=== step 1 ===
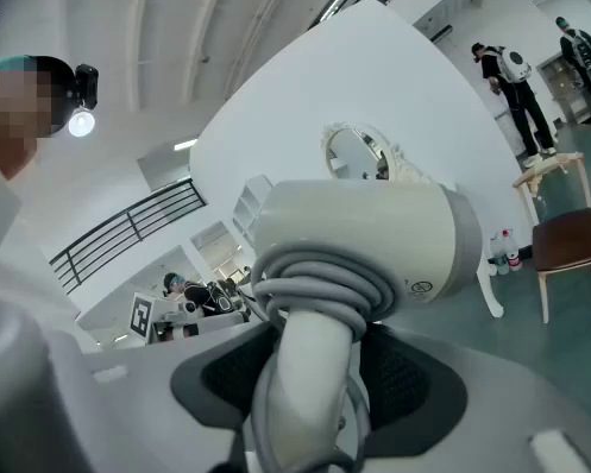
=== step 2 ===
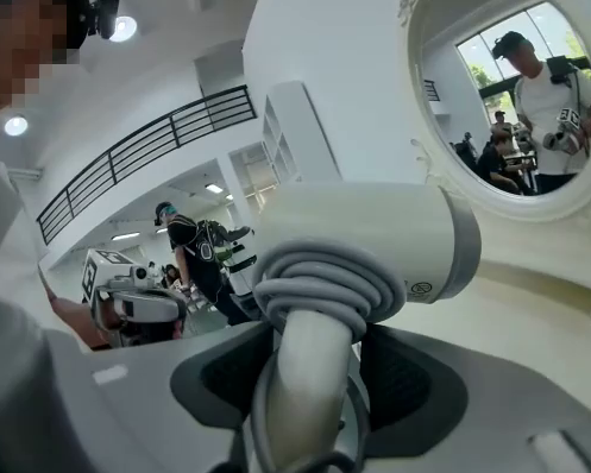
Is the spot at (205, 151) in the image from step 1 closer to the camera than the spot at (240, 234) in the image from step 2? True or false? false
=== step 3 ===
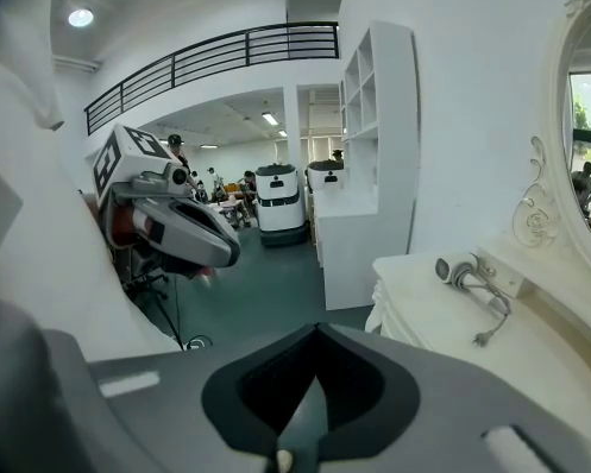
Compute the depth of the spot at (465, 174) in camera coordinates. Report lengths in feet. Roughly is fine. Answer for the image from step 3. 2
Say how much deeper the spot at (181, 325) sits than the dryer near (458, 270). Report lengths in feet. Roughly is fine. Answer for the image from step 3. 3
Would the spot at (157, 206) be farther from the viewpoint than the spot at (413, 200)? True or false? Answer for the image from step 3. false
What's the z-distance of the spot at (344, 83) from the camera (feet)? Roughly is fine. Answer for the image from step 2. 2
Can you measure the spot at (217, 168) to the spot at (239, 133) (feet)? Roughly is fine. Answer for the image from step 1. 3
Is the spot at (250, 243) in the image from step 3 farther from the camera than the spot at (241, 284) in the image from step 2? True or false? true
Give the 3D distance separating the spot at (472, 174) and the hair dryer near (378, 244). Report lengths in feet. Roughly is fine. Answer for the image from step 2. 2
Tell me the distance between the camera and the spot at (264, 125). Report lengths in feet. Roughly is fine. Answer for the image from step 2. 5
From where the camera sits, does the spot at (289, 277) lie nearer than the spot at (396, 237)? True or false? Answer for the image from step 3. false
